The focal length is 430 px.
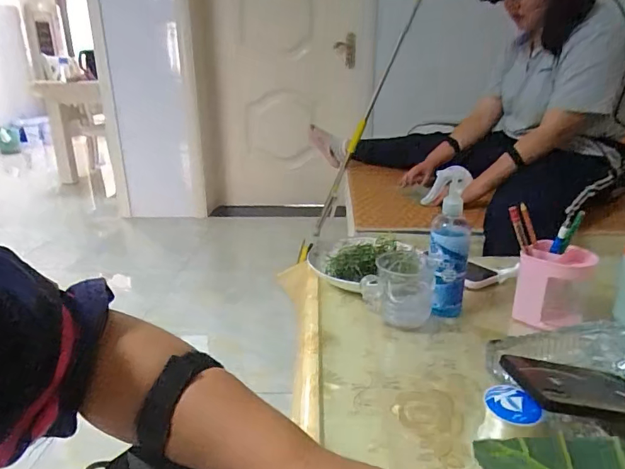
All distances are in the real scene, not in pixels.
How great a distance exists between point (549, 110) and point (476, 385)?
3.271 ft

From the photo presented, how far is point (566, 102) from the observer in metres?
1.203

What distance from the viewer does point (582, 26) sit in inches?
42.57

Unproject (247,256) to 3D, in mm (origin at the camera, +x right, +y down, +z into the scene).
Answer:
(-295, 101, 1964)

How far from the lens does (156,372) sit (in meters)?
0.295

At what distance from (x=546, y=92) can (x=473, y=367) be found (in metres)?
1.127

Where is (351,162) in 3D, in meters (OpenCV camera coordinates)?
(0.159, -0.293, 1.780)

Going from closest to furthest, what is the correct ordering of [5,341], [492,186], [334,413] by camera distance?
[5,341] → [334,413] → [492,186]

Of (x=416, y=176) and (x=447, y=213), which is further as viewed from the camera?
(x=416, y=176)

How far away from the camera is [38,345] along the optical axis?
26.6 centimetres

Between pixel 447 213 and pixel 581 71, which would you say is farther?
pixel 581 71

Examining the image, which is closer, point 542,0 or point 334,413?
point 334,413

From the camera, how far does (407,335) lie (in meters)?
0.581

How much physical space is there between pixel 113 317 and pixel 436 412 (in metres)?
0.324

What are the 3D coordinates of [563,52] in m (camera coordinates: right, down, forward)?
(0.674, -0.490, 1.165)

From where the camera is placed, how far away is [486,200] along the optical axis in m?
1.250

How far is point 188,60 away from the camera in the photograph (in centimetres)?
258.1

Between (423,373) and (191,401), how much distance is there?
1.000ft

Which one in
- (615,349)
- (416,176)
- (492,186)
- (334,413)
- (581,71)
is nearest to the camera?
(334,413)

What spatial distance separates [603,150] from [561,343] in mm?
987

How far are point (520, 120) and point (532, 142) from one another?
9.06 inches

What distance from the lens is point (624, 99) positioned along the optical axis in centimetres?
115.9

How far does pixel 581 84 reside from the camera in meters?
1.162
